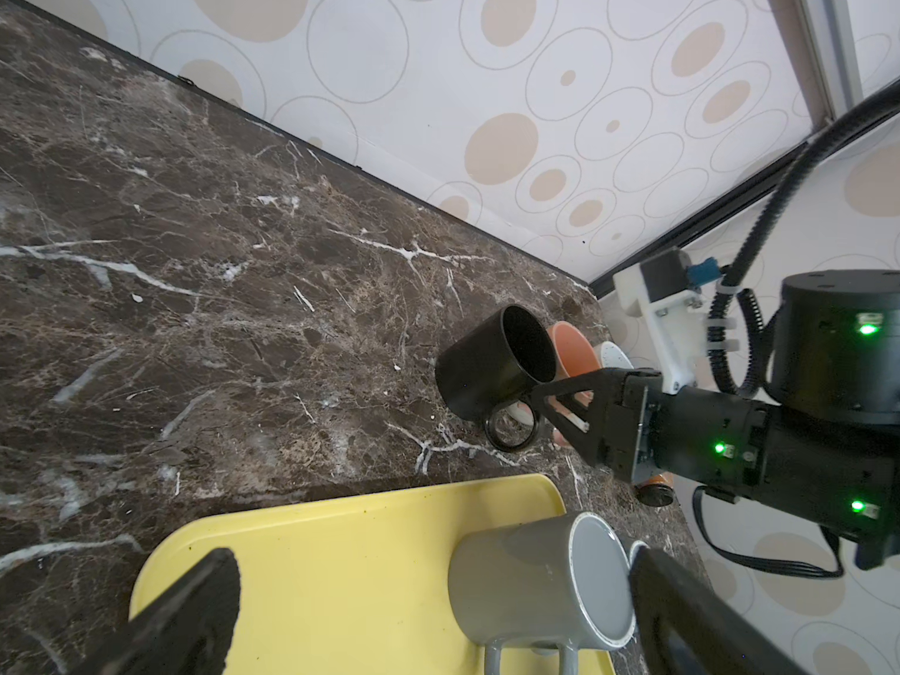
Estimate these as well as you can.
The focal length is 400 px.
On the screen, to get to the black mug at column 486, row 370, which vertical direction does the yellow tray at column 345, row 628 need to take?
up
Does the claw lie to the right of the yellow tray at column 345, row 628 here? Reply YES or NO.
YES
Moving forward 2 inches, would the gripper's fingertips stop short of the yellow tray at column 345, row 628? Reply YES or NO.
YES
